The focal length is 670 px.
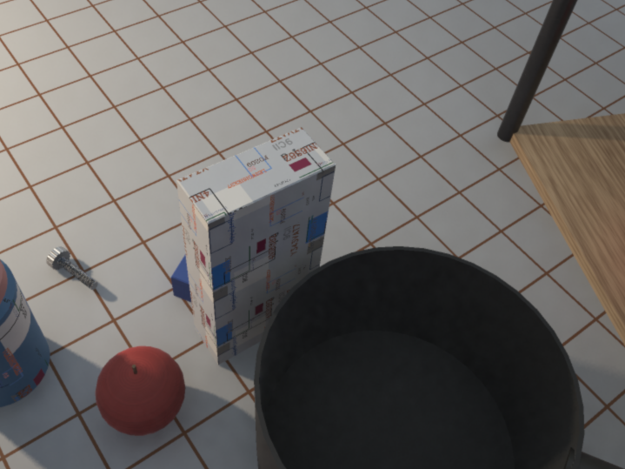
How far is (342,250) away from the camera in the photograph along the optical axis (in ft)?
1.974

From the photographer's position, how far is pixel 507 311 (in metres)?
0.465

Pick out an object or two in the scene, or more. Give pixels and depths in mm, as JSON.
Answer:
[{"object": "box", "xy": [252, 236], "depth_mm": 416}, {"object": "bolt", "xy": [63, 261], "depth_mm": 556}]

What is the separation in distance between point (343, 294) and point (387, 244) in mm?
128

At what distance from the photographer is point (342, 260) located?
1.494 feet

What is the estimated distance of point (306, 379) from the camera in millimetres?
520

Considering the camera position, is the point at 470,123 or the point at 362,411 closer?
the point at 362,411

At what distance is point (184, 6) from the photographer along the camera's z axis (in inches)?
31.43

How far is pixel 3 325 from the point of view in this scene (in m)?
0.425

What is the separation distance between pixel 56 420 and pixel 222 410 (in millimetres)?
121

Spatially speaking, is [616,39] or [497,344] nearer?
[497,344]

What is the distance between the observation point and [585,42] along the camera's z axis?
818 millimetres

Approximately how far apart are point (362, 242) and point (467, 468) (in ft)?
0.700

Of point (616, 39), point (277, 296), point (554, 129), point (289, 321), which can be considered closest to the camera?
point (289, 321)

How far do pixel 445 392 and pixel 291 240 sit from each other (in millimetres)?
183

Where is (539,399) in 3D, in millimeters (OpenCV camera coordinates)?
(155, 113, 458)

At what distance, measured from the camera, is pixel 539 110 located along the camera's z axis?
73.7cm

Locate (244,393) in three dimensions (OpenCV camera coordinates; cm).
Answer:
(-5.2, 12.2, 51.3)
